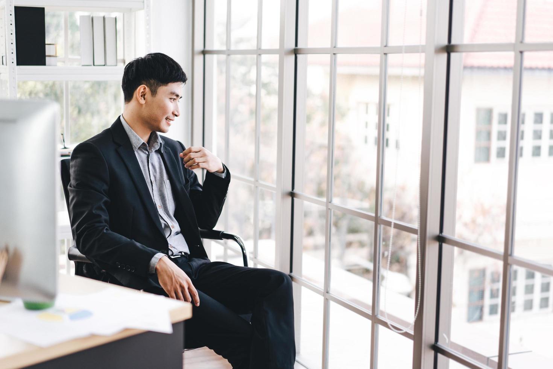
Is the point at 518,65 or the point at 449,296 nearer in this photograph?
the point at 518,65

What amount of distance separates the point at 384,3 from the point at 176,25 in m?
1.80

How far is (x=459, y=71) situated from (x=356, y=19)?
0.62 metres

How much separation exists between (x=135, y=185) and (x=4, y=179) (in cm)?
106

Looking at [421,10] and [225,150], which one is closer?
[421,10]

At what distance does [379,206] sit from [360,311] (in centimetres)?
46

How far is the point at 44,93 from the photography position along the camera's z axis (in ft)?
11.8

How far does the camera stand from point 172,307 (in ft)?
4.56

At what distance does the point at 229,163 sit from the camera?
3502mm

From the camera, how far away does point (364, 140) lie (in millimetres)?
2465

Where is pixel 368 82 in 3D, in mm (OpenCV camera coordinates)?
(375, -417, 2379)

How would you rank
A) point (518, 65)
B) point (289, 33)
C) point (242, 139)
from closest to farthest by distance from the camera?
1. point (518, 65)
2. point (289, 33)
3. point (242, 139)

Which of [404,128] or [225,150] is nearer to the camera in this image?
[404,128]

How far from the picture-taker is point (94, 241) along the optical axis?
2117 millimetres

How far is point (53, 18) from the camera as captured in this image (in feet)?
11.6

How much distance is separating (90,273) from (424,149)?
1.39 metres

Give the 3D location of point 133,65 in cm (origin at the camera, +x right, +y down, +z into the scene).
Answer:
(-59, -49, 240)

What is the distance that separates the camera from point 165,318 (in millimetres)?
1336

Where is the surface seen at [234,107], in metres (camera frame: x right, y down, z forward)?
(-0.25, -0.45, 3.45)

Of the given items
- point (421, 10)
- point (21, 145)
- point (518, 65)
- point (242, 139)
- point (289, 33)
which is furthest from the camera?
point (242, 139)

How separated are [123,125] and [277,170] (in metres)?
0.81

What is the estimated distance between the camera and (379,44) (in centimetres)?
230

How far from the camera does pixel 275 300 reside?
7.20 ft
